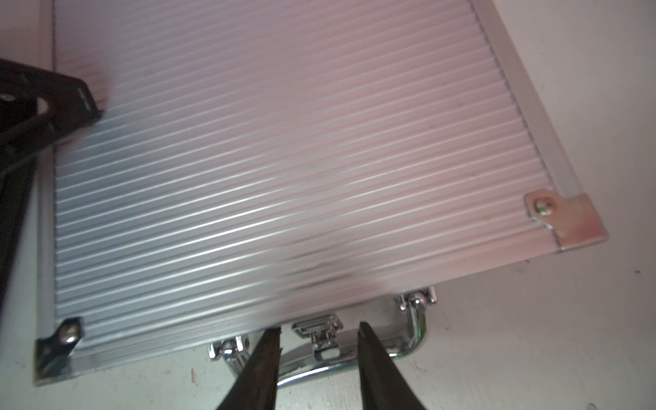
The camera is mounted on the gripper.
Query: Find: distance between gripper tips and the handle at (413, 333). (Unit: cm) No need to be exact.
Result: 7
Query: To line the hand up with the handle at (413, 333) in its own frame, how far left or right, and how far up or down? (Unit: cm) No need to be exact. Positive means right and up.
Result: [5, -3]
